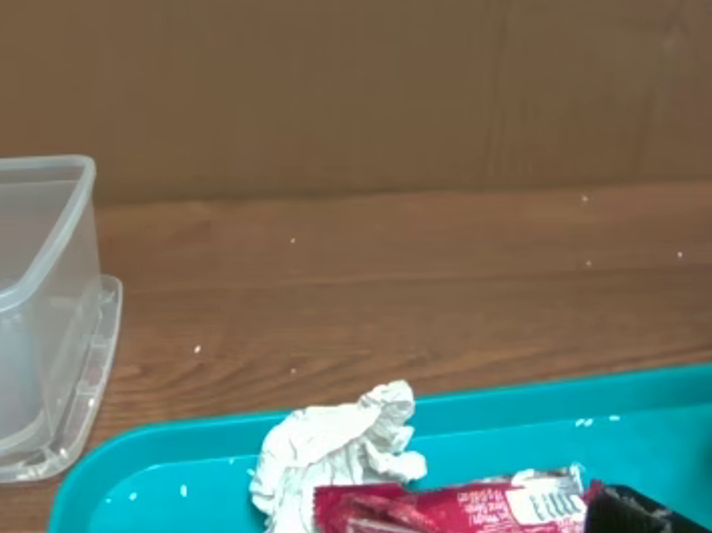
Depth of the spot at pixel column 203, row 23 from the viewer?
(A) 534 mm (B) 266 mm

A

Measure the spot at pixel column 694, row 401 to the spot at pixel column 400, row 199, straight line.
(A) 1477 mm (B) 677 mm (C) 311 mm

C

What depth would a depth sensor at the camera report for the spot at pixel column 45, row 153?
(A) 569 mm (B) 1535 mm (C) 934 mm

A

Need the closer of the spot at pixel column 45, row 441 and the spot at pixel column 137, row 353 to the camera.
(A) the spot at pixel column 137, row 353 (B) the spot at pixel column 45, row 441

B

quick q: the spot at pixel column 400, row 199 under 900 mm from the cam?
(A) No (B) Yes

B

Does the spot at pixel column 59, row 235 fall at a range of less than 200 mm from the camera?
(A) Yes (B) No

B

What's the distance from my viewpoint to the spot at pixel column 694, row 401?
(A) 138 mm (B) 226 mm (C) 371 mm

C

